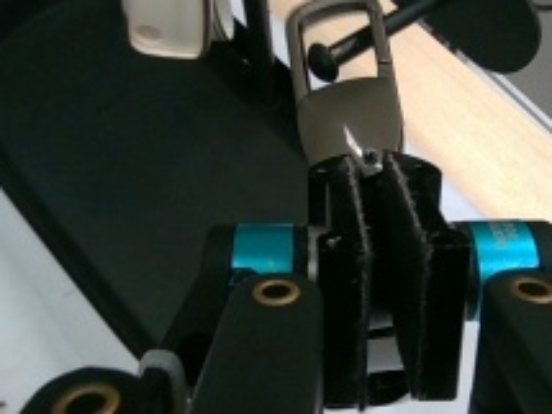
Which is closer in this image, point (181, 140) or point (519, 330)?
point (519, 330)

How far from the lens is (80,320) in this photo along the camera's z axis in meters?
0.280

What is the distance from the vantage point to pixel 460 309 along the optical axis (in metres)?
0.083

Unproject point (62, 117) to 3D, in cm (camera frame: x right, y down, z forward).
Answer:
(-12.2, -5.2, 32.5)

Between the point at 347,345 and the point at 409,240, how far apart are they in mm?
19

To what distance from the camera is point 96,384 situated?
6.1cm

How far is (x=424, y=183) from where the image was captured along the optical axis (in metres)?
0.101

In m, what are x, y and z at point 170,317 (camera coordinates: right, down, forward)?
(-0.051, 0.054, 0.278)

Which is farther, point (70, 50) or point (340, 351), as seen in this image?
point (70, 50)

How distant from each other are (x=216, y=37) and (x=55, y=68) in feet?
0.363

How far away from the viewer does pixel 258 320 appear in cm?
6.9

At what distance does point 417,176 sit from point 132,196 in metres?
0.226

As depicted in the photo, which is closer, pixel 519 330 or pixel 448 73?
pixel 519 330

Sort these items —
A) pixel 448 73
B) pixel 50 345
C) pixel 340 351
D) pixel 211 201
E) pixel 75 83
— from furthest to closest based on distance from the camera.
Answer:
pixel 448 73
pixel 75 83
pixel 211 201
pixel 50 345
pixel 340 351

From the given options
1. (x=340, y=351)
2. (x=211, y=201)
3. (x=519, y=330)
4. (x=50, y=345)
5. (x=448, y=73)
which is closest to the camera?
(x=519, y=330)

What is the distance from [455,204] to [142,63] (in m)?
0.203

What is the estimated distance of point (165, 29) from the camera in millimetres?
264

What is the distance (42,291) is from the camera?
0.937ft

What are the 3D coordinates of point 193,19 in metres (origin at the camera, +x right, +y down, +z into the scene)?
(-0.038, -0.088, 0.261)

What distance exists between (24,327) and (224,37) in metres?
0.179

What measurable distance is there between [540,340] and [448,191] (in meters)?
0.255

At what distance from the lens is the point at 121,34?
34.9cm

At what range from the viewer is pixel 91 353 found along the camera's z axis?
27.3 centimetres
